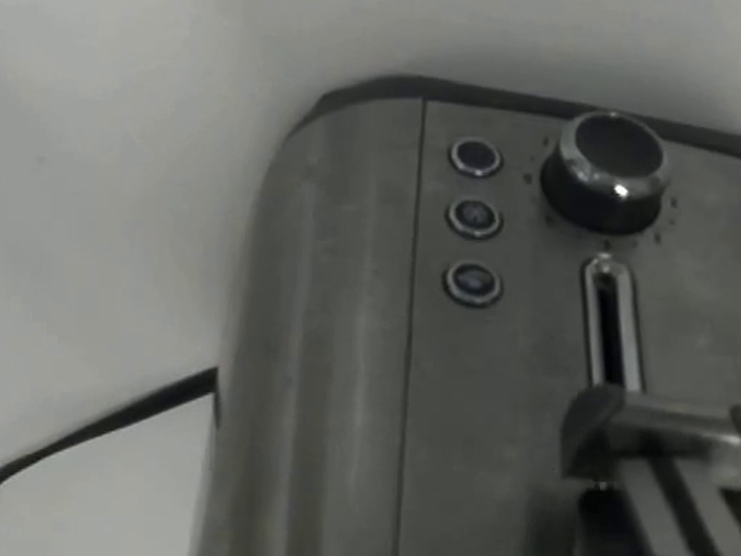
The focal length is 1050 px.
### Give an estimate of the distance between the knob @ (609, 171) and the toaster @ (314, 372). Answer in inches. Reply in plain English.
The knob and the toaster sit about 3.0 inches from each other.

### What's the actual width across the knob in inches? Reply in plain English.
The width of the knob is 1.0 inches.

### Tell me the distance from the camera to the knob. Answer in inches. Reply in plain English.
From the viewpoint of this photo, the knob is 8.7 inches away.

